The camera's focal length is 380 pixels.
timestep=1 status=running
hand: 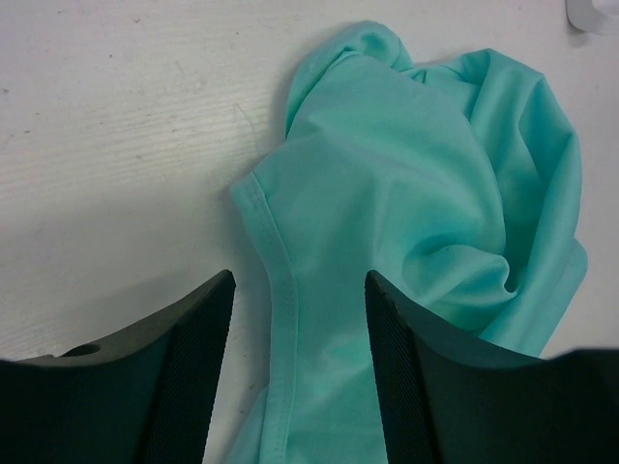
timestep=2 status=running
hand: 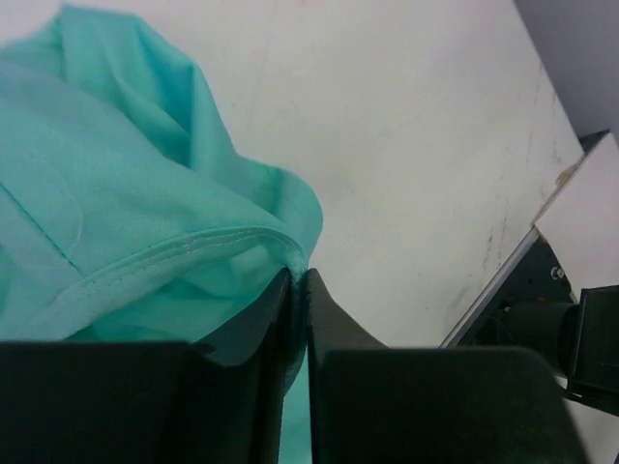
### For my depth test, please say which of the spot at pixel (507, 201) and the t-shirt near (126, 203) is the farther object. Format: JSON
{"result": "spot at pixel (507, 201)"}

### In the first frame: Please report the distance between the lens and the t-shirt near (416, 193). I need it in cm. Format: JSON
{"result_cm": 18.6}

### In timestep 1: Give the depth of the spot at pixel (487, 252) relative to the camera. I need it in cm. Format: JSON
{"result_cm": 19.5}

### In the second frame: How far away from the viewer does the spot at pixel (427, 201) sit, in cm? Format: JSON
{"result_cm": 33.5}

